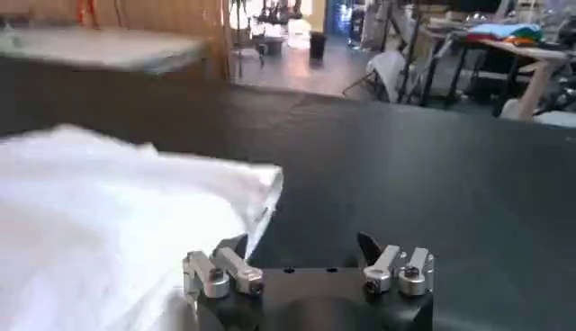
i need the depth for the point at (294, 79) 379.3 centimeters.
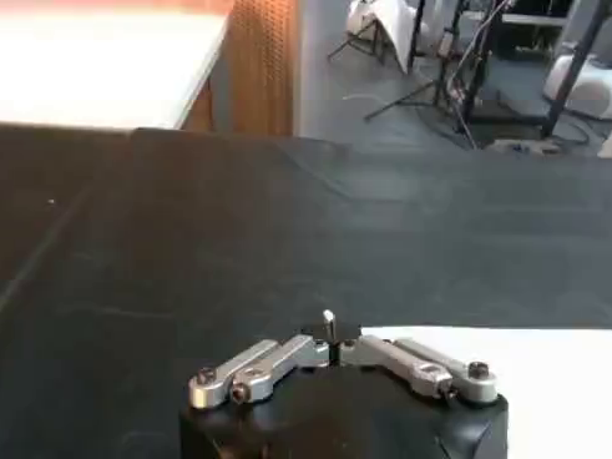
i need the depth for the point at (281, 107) 84.8 centimeters.
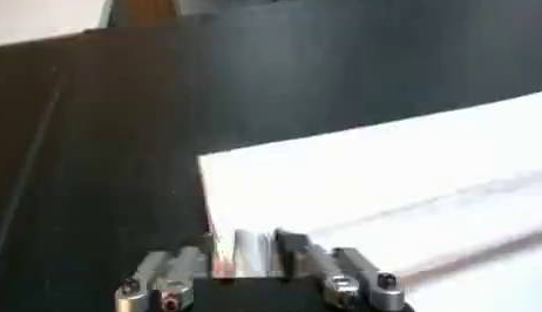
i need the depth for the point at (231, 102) 41.2 centimeters.
